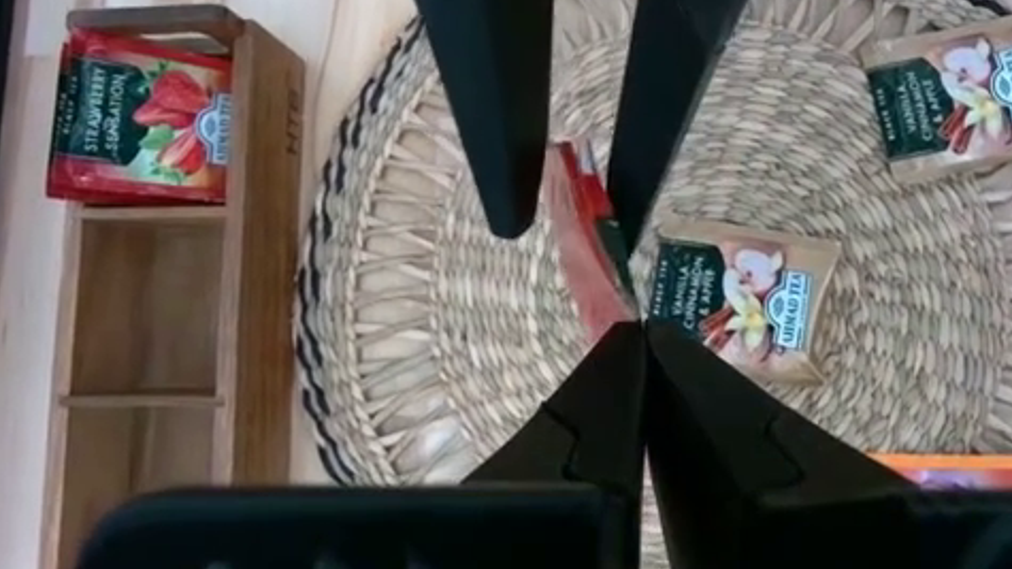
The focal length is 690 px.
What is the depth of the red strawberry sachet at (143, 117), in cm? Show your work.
Real size ≈ 6.7 cm
Endpoints: (134, 202), (151, 43)
Apparent size = √((151 - 134)² + (202 - 43)²) = 160 px
Depth = focal length × real size / apparent size = 690 × 6.7 / 160 = 28.9 cm
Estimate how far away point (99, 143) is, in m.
0.278
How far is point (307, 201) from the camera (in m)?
0.331
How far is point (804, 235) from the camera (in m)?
0.304
